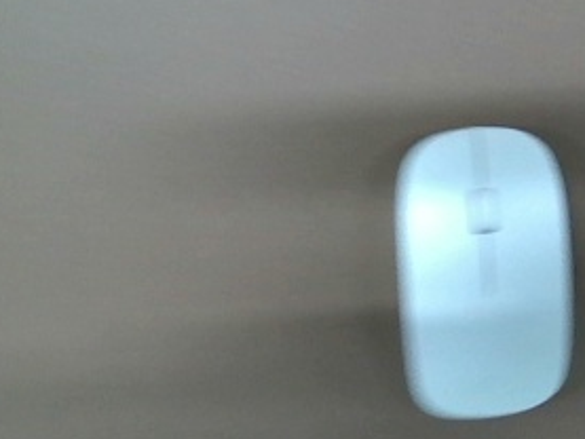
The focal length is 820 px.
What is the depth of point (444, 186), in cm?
29.2
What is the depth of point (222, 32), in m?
0.286
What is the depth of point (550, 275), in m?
0.296
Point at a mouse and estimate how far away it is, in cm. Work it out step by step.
Pixel: (482, 203)
Opposite edges: (476, 127), (492, 416)
Apparent size = √((492 − 476)² + (416 − 127)²) = 289 px
Real size ≈ 11.1 cm
Depth = focal length × real size / apparent size = 820 × 11.1 / 289 = 31.5 cm
